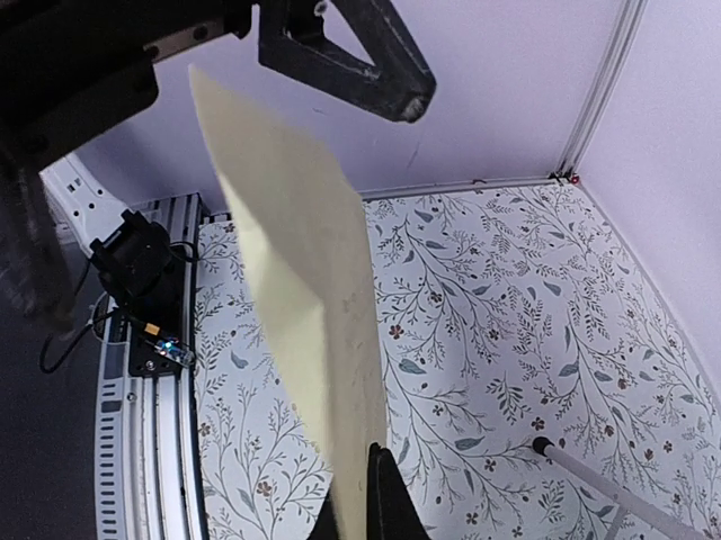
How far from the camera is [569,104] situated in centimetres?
60.6

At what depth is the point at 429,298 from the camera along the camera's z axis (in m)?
0.49

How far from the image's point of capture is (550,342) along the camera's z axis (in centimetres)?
46.0

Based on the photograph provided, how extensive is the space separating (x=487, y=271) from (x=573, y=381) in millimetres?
197

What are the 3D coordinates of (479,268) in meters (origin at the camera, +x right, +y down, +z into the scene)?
(0.167, 0.001, 0.531)

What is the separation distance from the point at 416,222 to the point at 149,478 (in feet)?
1.64

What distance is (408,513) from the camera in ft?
0.20

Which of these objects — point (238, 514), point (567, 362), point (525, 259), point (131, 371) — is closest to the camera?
point (238, 514)

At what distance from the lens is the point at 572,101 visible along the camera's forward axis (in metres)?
0.60

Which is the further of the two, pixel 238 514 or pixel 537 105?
pixel 537 105

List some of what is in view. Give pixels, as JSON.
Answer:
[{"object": "sheet", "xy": [299, 293]}]

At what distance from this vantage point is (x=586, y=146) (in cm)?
66.2

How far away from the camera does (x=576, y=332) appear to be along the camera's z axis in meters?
0.47

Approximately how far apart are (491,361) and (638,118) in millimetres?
503

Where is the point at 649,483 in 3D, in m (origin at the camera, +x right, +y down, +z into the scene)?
(0.359, 0.270, 0.333)

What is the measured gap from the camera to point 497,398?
0.41 meters

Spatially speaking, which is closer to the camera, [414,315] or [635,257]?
[414,315]

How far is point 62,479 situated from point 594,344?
70.3 cm
